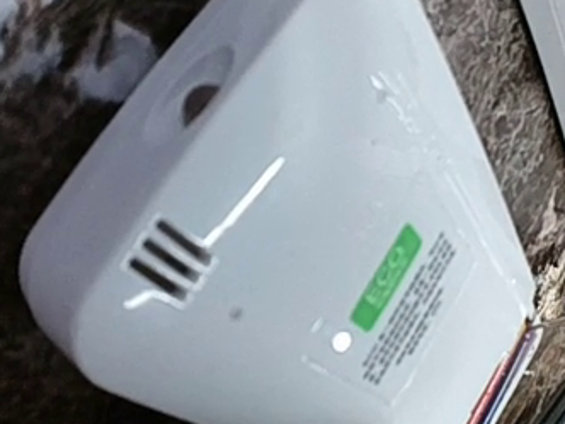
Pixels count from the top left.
- depth of point (x=499, y=283)
Give it in cm. Just the number.
= 10.4
- Is point (x=528, y=310) nearer to the point the photo was taken from than point (x=528, y=385)? Reply YES or NO.
= YES
- Can you tell how far point (x=223, y=327) is from the camera? Give it in cm. Just the number.
= 5.7
- Does point (x=135, y=341) lie beyond 3 cm of the camera? Reply YES or NO.
= YES
- Say the depth of point (x=366, y=409). Give it in cm. Just the number.
= 8.4
- What's the straight distance from point (x=528, y=385) over to point (x=135, y=341)? Give it in cm. Just the number.
= 20.5
